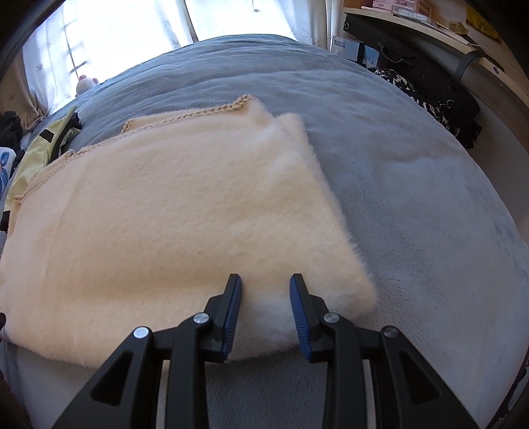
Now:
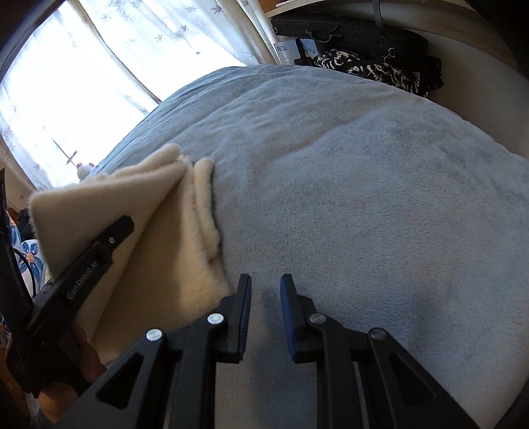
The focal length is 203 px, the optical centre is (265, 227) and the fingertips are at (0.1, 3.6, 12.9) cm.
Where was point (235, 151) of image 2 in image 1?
[337, 129]
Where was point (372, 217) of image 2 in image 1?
[466, 257]
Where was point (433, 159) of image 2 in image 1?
[489, 225]
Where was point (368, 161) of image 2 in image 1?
[458, 207]
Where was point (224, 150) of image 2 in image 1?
[317, 119]
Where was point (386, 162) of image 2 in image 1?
[468, 215]
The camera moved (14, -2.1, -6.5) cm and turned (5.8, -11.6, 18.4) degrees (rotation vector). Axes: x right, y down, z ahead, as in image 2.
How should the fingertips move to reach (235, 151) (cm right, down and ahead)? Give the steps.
Same point in image 1: (337, 129)
Lens distortion: large, but it has little effect on this depth
Corrected for the turn = (337, 129) rotated by (-5.8, 11.6, -18.4) degrees = (348, 122)
Shift in x = 348 − 235 = 113 px
Pixels from centre = 348 − 265 = 83 px
Depth = (focal length × move right − pixels from centre × move ahead) ÷ shift = (203 × 14 − 83 × (-6.5)) ÷ 113 = (2842 − (-539.5)) ÷ 113 = 3381.5 ÷ 113 = 29.9 cm
Right of the camera ≈ -4.7 cm
Down from the camera ≈ -11.9 cm
From the fingertips = (right, down, depth) − fingertips = (-4.7, -11.9, 29.9) − (0.1, 3.6, 12.9) = (-4.8, -15.5, 17.0) cm
Between the fingers? no
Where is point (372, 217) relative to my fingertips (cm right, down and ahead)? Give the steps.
Same point in image 1: (466, 257)
Lens distortion: too large to triangulate
Depth by eye ≈ 14.8 cm
Right of the camera ≈ 8.6 cm
Down from the camera ≈ -0.8 cm
From the fingertips = (right, down, depth) − fingertips = (8.6, -0.8, 14.8) − (0.1, 3.6, 12.9) = (8.5, -4.4, 1.9) cm
Between the fingers? no
